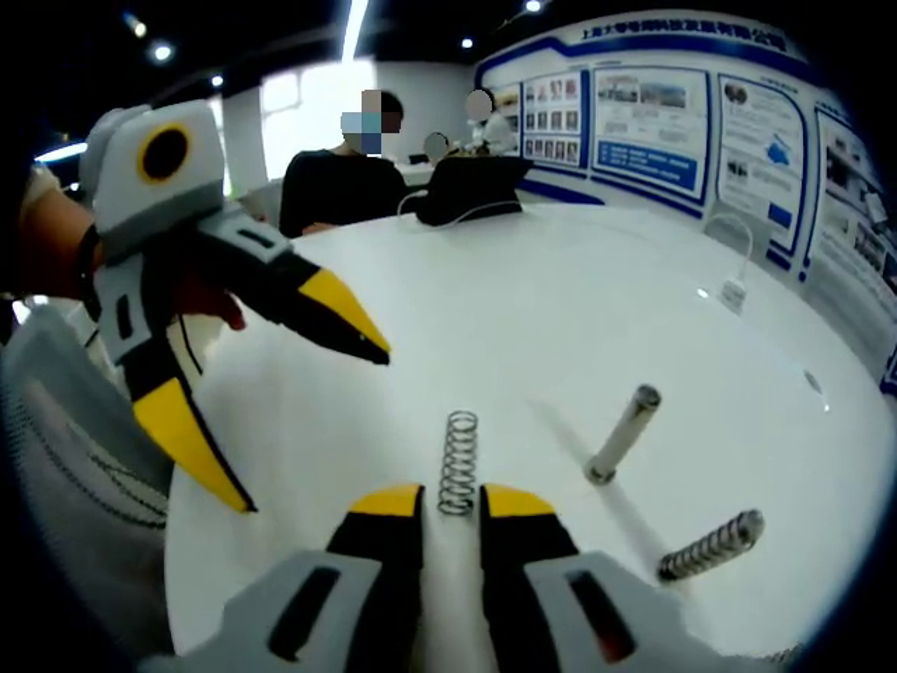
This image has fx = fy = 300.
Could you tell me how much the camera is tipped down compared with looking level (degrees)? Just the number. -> 36
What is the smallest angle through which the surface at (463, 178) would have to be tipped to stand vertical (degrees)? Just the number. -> 17
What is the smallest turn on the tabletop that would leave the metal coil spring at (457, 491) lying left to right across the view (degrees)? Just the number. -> 84
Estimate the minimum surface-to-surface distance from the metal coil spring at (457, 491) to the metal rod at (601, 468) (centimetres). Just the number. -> 5
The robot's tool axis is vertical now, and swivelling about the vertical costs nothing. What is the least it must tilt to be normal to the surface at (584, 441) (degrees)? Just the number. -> 0
